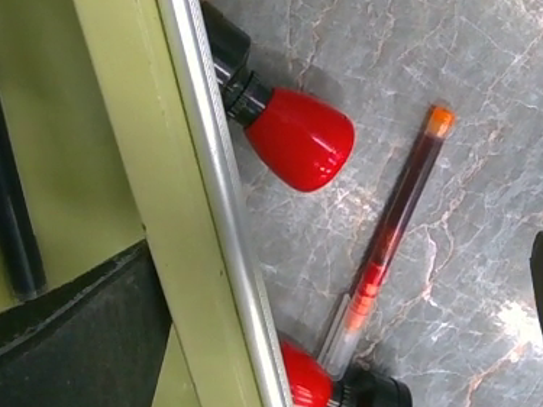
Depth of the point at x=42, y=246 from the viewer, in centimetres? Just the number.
19.1
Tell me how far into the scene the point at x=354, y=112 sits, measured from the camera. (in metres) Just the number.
0.261
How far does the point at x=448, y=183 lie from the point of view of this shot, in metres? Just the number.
0.276
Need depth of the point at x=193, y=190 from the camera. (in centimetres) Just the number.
12.1
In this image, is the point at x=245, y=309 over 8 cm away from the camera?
Yep.
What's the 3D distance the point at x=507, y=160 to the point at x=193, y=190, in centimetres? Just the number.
19.4
